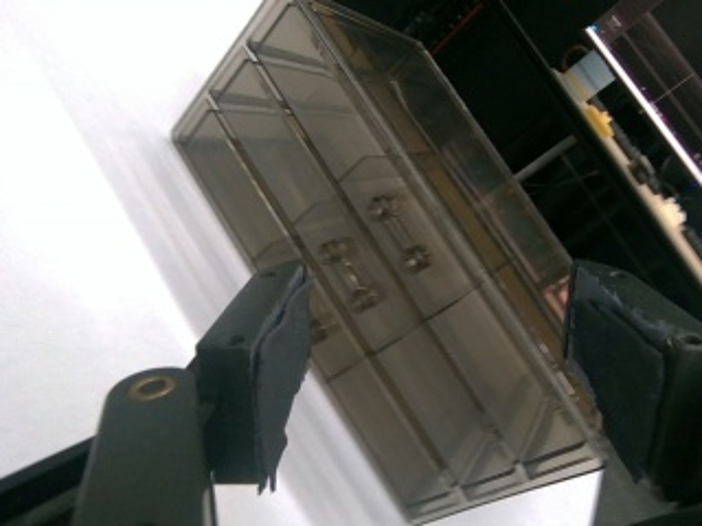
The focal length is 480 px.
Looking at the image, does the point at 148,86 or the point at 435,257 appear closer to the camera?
the point at 435,257

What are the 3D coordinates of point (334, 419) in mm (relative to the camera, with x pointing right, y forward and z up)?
(-8, 234, -77)

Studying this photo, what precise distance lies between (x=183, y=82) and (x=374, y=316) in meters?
0.19

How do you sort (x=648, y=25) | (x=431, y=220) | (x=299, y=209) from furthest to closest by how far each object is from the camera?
(x=648, y=25) → (x=299, y=209) → (x=431, y=220)

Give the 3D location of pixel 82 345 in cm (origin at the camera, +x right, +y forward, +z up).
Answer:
(-9.5, 17.9, -2.9)

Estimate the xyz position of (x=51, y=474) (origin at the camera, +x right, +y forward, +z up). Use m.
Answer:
(-0.037, 0.063, -0.027)

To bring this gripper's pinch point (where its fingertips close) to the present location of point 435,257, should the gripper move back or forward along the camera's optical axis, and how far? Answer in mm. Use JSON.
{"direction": "forward", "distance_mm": 82}

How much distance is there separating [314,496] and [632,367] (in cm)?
16.9

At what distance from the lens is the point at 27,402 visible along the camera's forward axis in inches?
6.29

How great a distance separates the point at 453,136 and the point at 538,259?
9.5 cm

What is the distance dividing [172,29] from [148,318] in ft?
0.68

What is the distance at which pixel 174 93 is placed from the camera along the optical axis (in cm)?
28.3

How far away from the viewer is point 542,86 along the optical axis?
105.8cm

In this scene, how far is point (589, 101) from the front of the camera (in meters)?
1.15

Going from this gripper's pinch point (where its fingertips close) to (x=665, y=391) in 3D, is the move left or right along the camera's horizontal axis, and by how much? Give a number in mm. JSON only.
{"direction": "right", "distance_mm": 26}

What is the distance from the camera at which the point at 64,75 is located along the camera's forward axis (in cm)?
23.8

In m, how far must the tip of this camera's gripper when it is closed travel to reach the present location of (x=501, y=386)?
0.10

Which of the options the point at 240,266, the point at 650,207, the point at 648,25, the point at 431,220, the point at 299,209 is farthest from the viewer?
the point at 648,25

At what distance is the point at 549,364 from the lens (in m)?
0.18

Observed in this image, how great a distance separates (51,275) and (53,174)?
4.8 centimetres

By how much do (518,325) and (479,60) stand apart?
1.85 meters

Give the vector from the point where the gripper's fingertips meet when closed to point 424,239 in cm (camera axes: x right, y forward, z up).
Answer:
(1.1, 8.3, 1.6)

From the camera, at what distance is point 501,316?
185 millimetres

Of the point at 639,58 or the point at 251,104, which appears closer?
the point at 251,104

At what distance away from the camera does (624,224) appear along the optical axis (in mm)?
1606

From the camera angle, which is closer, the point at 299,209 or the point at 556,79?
the point at 299,209

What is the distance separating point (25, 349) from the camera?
0.548ft
